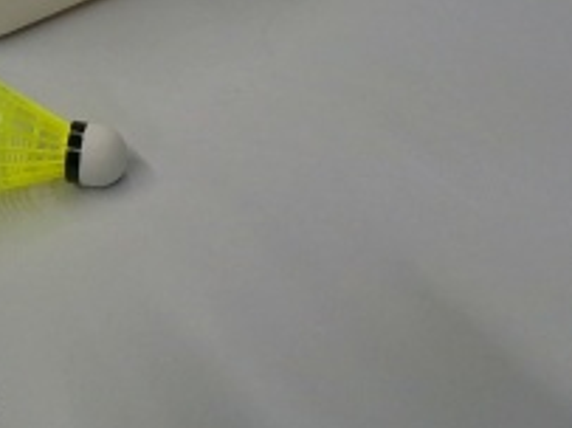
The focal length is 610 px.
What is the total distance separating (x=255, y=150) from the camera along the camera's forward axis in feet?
0.90

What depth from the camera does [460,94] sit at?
0.29 metres

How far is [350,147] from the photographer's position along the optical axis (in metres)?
0.27

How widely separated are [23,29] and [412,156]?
23.6cm

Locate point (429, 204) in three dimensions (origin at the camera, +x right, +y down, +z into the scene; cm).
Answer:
(5.6, -0.4, 24.9)

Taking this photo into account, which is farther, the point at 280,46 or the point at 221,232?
the point at 280,46

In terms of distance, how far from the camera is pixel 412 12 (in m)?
0.34

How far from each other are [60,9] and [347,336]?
269mm

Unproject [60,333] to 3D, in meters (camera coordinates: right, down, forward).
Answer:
(-0.082, 0.044, 0.214)

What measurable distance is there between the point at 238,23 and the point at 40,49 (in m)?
0.11

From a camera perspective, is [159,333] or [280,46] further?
[280,46]

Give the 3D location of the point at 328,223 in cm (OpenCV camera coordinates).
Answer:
(1.6, 0.4, 24.4)

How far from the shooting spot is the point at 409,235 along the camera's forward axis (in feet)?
0.79

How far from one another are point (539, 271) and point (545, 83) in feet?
0.36

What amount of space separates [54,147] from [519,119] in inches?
7.85

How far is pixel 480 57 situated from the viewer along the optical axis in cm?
31.3

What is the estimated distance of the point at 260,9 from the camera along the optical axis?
35.1 cm

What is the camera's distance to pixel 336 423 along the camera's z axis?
0.625 feet

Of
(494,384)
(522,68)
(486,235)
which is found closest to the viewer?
(494,384)

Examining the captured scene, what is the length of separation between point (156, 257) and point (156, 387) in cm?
5.5

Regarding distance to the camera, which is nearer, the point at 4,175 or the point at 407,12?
the point at 4,175

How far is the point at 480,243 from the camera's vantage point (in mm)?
236

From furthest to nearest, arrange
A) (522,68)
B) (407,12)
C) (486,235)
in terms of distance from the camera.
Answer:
(407,12) → (522,68) → (486,235)
